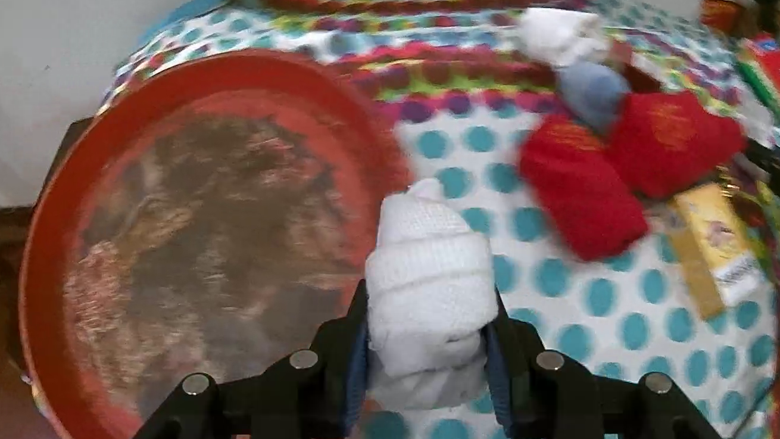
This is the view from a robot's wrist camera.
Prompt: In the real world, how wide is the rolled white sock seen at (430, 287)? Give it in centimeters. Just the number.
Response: 3.6

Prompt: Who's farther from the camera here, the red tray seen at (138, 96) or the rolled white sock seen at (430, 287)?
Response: red tray

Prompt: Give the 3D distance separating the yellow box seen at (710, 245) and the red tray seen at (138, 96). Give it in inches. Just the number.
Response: 18.4

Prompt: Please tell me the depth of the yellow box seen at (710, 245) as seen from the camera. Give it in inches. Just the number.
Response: 7.3

